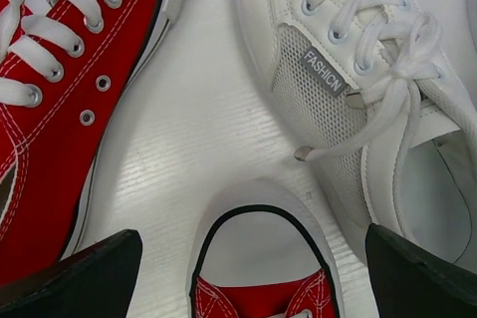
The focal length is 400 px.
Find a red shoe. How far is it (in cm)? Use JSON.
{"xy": [267, 307], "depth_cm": 20.5}
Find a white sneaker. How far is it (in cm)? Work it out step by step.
Location: (361, 81)
Endpoints: (304, 144), (457, 78)
Size in pixels = √((457 - 304)² + (144 - 78)²) = 167 px
Real size ≈ 7.9 cm
Depth = focal length × real size / size in pixels = 400 × 7.9 / 167 = 18.9 cm
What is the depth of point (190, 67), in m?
0.24
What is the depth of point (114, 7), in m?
0.19
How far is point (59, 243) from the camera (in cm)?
21.2
